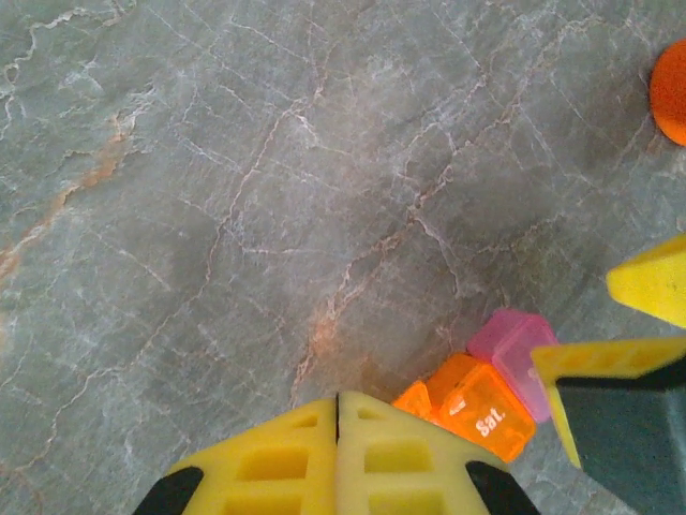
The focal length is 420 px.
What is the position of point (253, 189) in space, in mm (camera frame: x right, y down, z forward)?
(-32, -26, 159)

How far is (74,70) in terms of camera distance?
0.142 metres

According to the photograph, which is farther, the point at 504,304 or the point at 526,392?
the point at 504,304

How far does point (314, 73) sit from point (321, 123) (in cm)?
1.9

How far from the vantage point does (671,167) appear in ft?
0.696

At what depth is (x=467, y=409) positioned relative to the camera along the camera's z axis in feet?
0.527

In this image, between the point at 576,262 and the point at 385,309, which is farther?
the point at 576,262

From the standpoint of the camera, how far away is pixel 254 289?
16.0 cm

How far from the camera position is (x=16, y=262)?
0.457 feet

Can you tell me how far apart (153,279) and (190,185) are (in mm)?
36

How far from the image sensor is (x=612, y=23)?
0.654ft

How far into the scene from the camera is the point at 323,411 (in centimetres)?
8.0

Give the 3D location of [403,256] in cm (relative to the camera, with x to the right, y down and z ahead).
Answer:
(2.7, -0.1, 17.6)

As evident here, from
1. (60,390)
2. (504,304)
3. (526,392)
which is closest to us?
(60,390)

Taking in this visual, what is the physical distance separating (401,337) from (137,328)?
102 millimetres

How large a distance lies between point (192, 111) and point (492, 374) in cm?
15.0

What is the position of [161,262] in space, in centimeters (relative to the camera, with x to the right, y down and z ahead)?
(-6.3, 0.1, 15.1)

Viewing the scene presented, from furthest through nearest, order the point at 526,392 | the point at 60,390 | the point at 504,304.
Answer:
the point at 504,304 → the point at 526,392 → the point at 60,390

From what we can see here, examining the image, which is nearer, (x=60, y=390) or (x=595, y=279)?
(x=60, y=390)

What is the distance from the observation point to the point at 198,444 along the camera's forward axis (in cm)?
15.7

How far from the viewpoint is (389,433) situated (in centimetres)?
6.9

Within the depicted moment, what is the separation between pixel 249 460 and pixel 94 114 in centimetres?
13.2

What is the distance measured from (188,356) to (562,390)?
0.127 m
